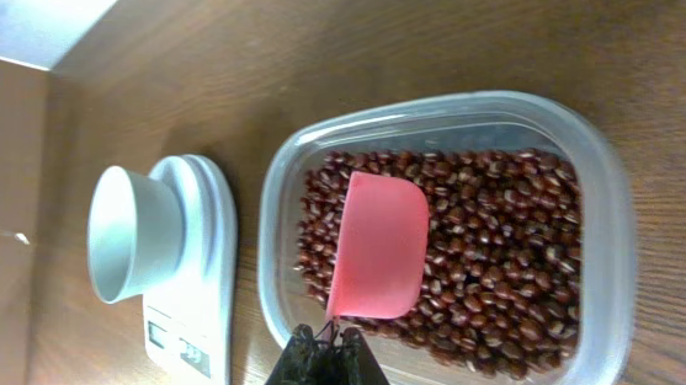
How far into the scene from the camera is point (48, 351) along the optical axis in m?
0.80

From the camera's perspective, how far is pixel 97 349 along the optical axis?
0.60 metres

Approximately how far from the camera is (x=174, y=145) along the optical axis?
0.47 m

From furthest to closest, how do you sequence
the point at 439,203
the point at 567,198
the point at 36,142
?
the point at 36,142 > the point at 439,203 > the point at 567,198

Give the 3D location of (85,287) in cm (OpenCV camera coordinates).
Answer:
(-43.3, 16.0, 65.7)

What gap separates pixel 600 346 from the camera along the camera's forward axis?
110mm

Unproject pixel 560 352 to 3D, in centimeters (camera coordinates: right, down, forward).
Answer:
(7.7, 5.6, 14.0)

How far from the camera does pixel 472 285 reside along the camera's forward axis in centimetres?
17.0

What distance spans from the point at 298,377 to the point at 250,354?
0.30 m

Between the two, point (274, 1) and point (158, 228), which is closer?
point (158, 228)

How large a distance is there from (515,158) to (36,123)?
116.4 centimetres

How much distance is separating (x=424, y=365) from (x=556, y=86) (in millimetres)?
145

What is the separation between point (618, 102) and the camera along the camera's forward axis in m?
0.17

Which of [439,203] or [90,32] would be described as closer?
[439,203]

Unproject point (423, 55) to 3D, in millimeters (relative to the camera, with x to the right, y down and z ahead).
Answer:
(49, -83, 245)

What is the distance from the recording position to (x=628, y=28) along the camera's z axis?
175 mm

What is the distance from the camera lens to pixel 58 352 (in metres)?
0.74

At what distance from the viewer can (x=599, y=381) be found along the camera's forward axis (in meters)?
0.11

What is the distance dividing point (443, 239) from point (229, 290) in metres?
0.23

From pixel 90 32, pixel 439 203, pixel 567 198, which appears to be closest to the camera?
pixel 567 198

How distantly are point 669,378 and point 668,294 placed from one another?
0.03 metres

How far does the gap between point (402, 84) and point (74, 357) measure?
75.0cm

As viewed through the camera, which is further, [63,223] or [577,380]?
[63,223]
